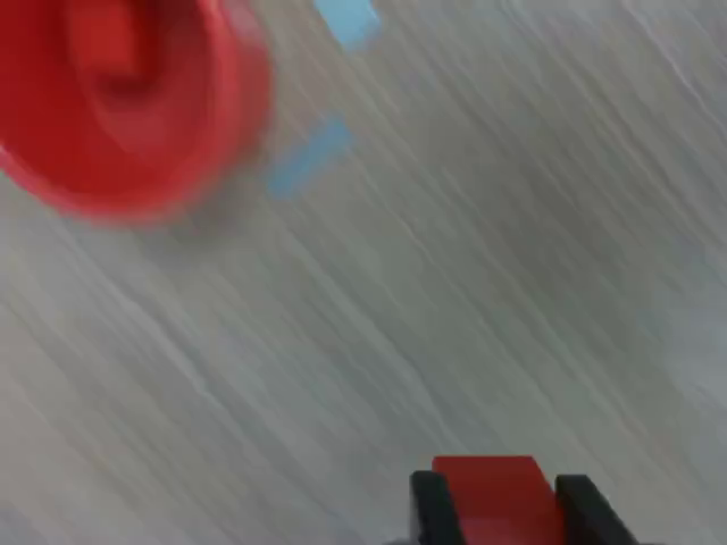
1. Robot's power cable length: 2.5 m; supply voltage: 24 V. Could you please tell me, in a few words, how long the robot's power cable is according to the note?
2.5 m
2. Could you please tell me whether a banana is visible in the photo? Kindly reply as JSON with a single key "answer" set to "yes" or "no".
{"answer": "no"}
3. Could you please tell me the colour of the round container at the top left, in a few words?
It is red
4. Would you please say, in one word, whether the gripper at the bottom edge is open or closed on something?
Closed
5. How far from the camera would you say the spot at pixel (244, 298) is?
Estimated at 0.309 m.
